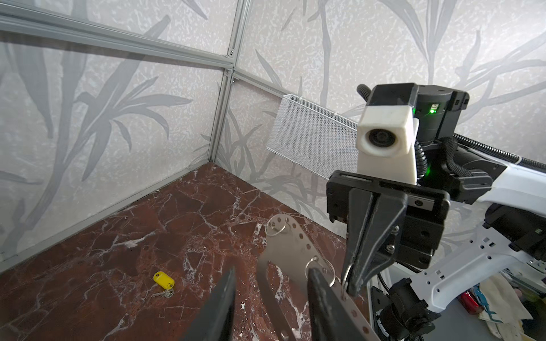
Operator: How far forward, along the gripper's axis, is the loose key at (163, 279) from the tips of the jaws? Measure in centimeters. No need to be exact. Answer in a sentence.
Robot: The approach-axis offset between the TCP and the loose key at (163, 279) is 21 cm.
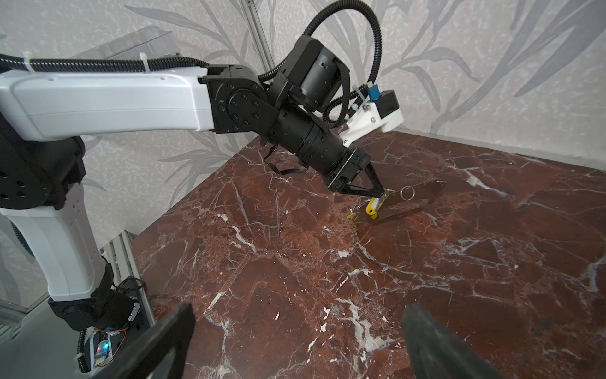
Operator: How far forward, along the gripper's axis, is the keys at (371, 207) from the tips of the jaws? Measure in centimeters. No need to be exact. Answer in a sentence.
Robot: The approach-axis offset between the TCP and the keys at (371, 207) is 25 cm.
